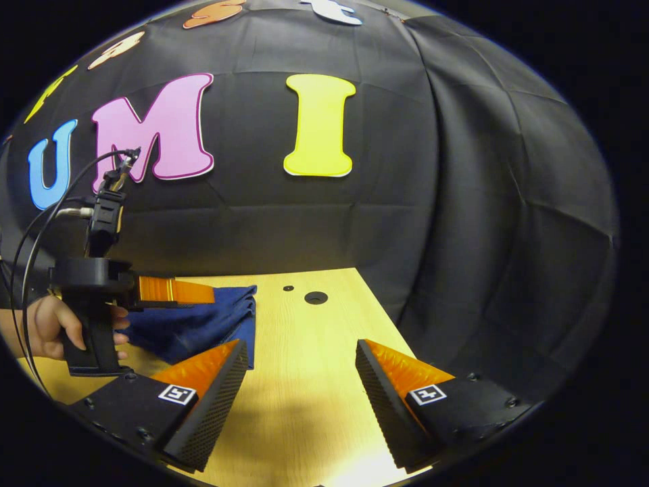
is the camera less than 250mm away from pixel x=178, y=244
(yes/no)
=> No
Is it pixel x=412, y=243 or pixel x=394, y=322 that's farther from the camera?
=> Pixel x=394, y=322
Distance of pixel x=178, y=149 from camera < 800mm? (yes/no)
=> Yes
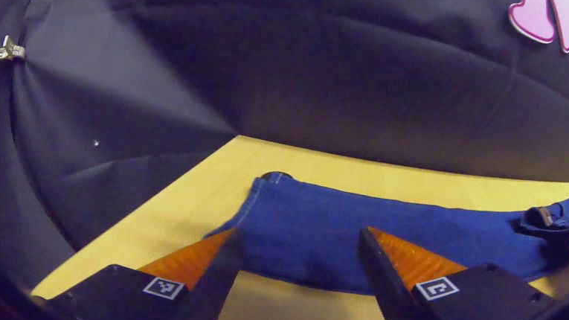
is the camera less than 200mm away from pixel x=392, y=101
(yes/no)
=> No
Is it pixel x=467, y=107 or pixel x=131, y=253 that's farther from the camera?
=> Pixel x=467, y=107
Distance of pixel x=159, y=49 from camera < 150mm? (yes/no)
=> No
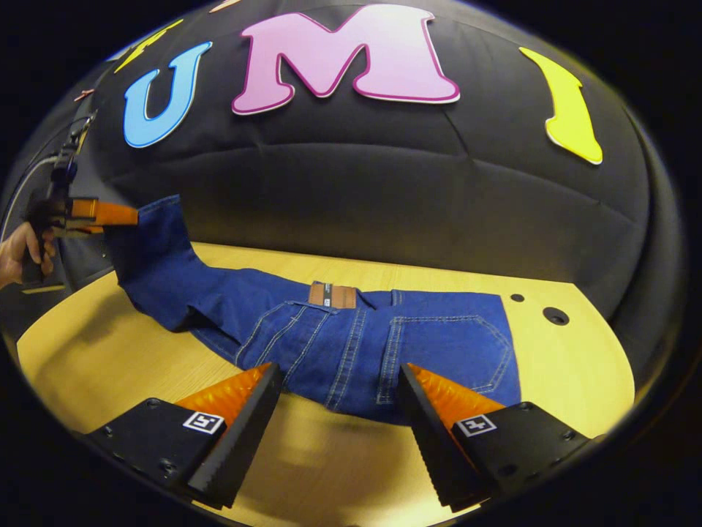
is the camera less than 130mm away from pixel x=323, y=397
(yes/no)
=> No
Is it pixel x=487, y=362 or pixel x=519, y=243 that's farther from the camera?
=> Pixel x=519, y=243
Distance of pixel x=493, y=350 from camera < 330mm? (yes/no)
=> Yes
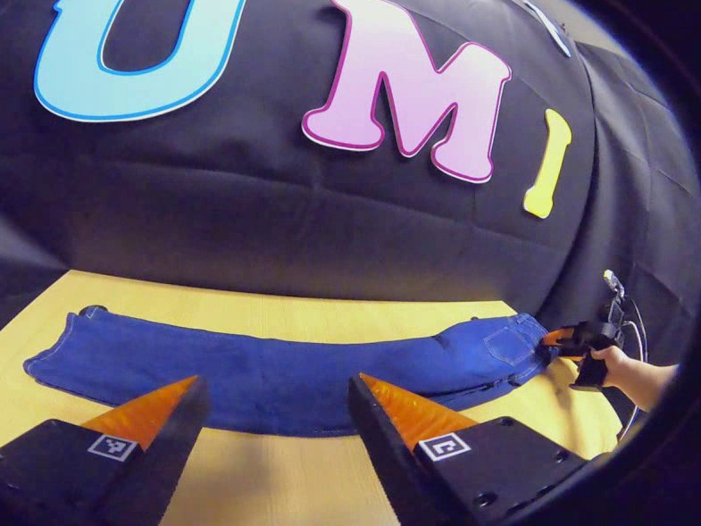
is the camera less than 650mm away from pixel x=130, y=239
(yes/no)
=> Yes
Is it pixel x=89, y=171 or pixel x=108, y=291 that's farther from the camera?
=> Pixel x=108, y=291
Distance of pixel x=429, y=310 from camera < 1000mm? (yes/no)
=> Yes
